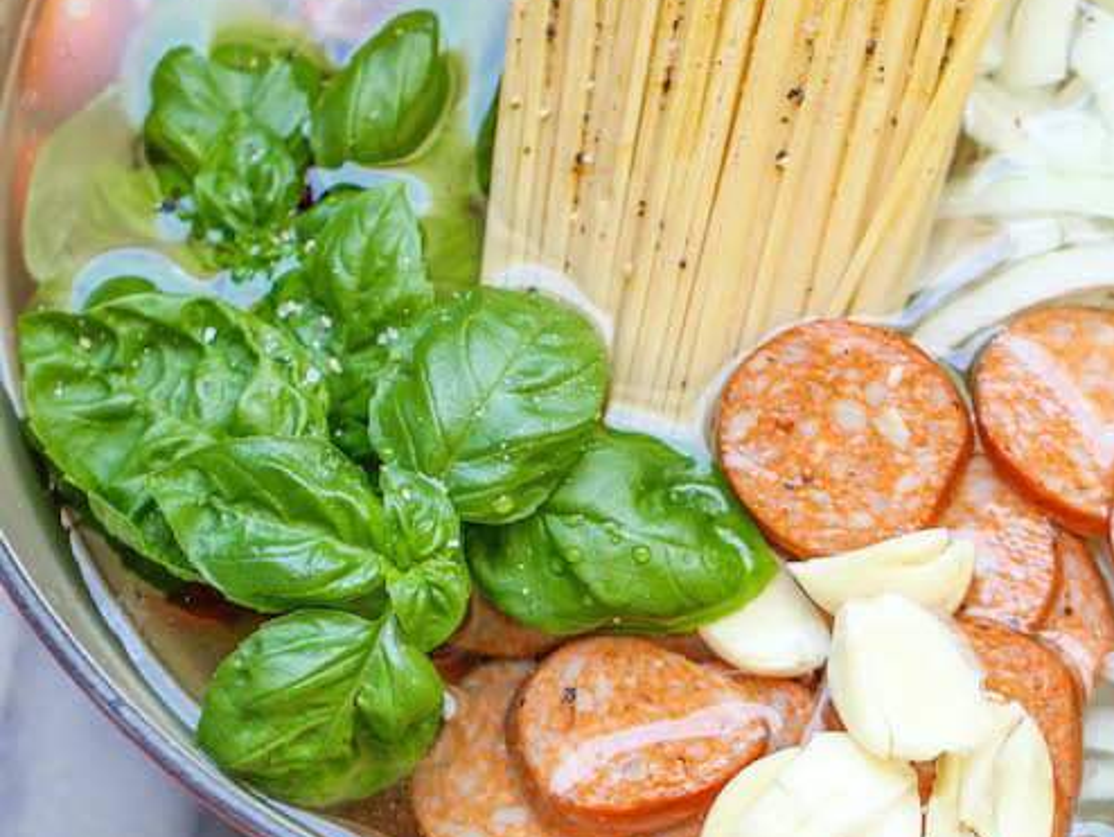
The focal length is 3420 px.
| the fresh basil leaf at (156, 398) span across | 1.8 in |
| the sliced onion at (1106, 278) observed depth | 23.4 in |
